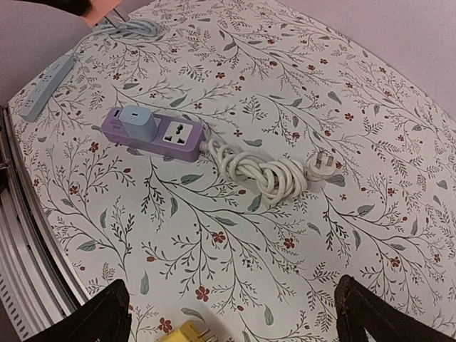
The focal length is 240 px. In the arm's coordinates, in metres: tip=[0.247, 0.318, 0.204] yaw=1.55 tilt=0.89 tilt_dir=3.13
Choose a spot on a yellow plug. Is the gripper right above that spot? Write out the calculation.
Yellow plug: pixel (186, 333)
Where the gripper would land: (234, 286)
Error right in the picture: about -0.049 m
Error up in the picture: about -0.050 m
Picture right, in the arm's axes = (cos(yaw), sin(yaw)) = (cos(1.55), sin(1.55)) = (0.021, 1.000)
Picture up, in the arm's axes = (-sin(yaw), cos(yaw)) = (-1.000, 0.021)
Move = error right * picture right + error up * picture up = -0.049 * (0.021, 1.000) + (-0.050) * (-1.000, 0.021) = (0.049, -0.050) m
Target = tip + move = (0.247, 0.318) + (0.049, -0.050) = (0.296, 0.268) m
Distance to move = sqrt(0.049^2 + (-0.050)^2) = 0.070 m
Lined up (within 0.02 m)? 0.070 >= 0.02, so no
